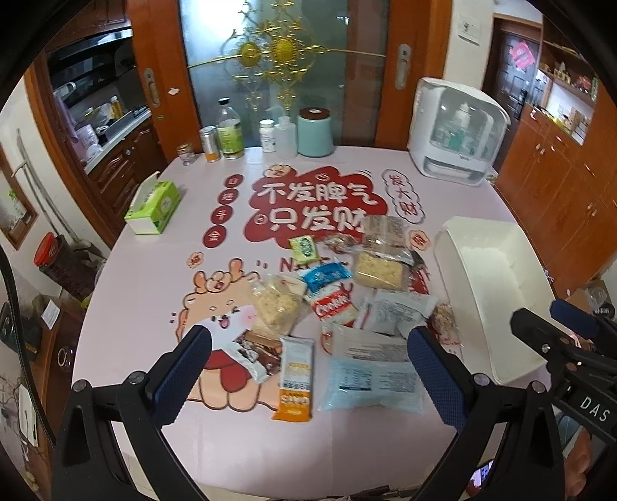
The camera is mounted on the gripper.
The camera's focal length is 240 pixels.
Scanned at equal distance, which of the small green packet at pixel column 305, row 249 or the pale blue canister would fill fewer pixels of a time-of-flight sensor's image?
=> The small green packet.
Shooting from very close at one fixed distance, which of the pale blue canister or the small green packet at pixel column 305, row 249 would need fewer photos stitched together to cover all of it?
=> The small green packet.
